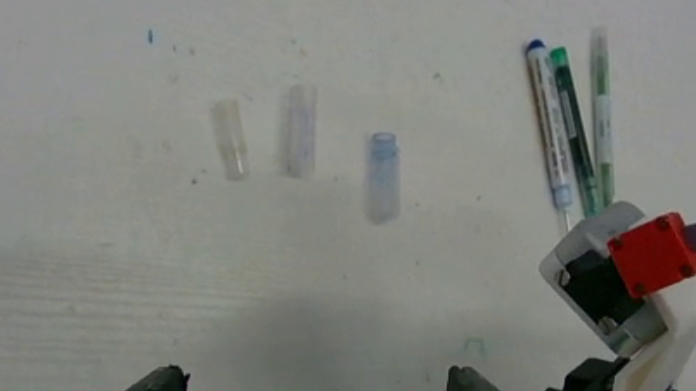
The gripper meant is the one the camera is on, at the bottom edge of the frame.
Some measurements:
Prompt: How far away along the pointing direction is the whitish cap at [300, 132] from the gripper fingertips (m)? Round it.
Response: roughly 0.17 metres

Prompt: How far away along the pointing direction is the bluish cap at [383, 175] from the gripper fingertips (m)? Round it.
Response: roughly 0.18 metres

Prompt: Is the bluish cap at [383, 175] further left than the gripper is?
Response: no

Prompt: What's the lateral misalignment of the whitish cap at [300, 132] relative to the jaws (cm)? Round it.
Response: 2 centimetres left

